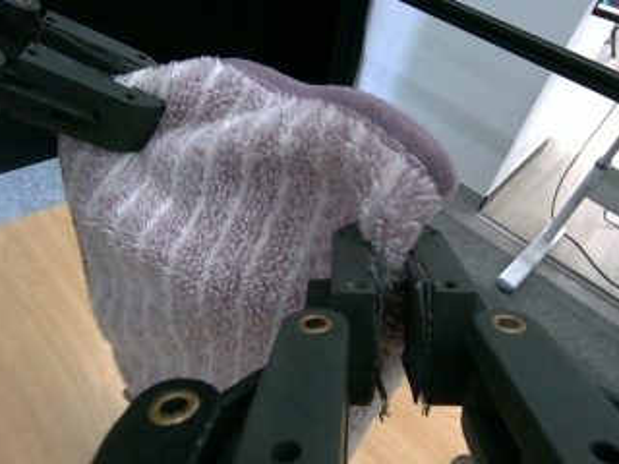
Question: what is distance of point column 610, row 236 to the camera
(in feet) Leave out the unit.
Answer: 5.6

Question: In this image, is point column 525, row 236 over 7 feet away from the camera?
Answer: no

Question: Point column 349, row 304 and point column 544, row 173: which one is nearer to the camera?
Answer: point column 349, row 304

